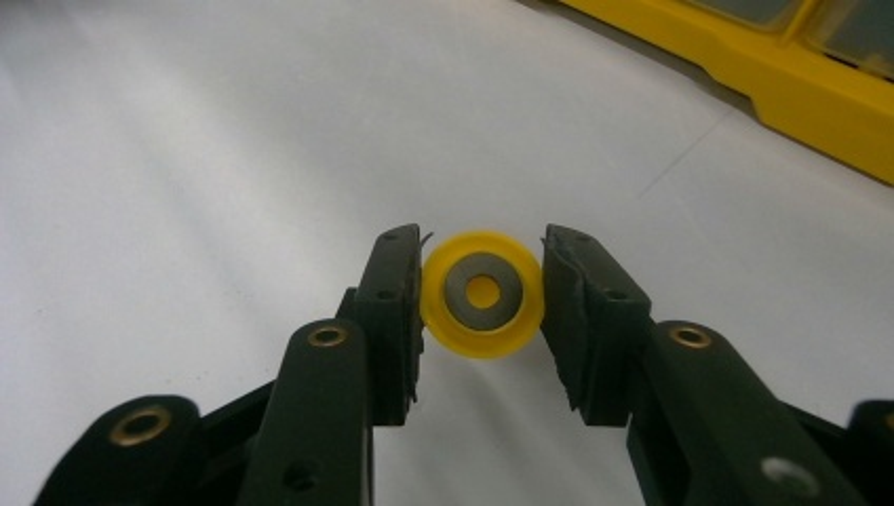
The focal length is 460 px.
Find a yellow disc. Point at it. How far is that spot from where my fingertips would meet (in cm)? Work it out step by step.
Where the fingertips would meet: pixel (482, 279), depth ≈ 11.2 cm
Yellow disc: pixel (492, 342), depth ≈ 8.9 cm
Ahead = object depth - fingertip depth = 8.9 - 11.2 = -2.3 cm
Right of the fingertips ≈ 0.0 cm
Down from the fingertips ≈ 1.1 cm
Straight-line distance = √(ahead² + right² + down²) = √((-2.3)² + 0.0² + 1.1²) = 2.5 cm
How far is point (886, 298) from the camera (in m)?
0.142
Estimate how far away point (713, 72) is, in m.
0.184
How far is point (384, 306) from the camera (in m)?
0.068
